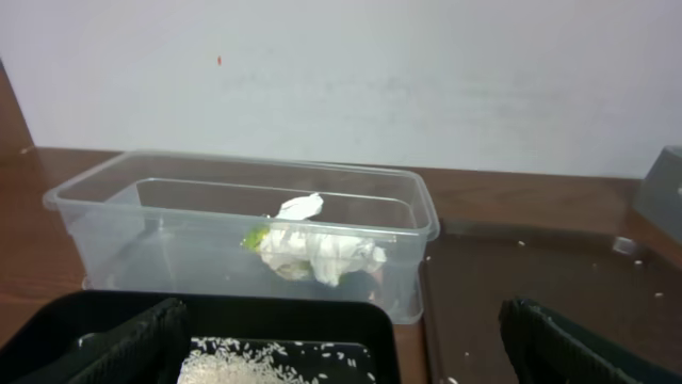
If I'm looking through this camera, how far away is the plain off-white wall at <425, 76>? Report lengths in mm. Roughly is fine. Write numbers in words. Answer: five hundred sixty-one millimetres
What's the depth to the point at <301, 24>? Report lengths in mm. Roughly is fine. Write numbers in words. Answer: five hundred twenty-nine millimetres
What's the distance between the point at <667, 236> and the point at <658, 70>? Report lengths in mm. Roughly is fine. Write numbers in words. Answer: two hundred seventy-two millimetres
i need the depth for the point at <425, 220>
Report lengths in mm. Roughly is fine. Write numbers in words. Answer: two hundred eighty-seven millimetres
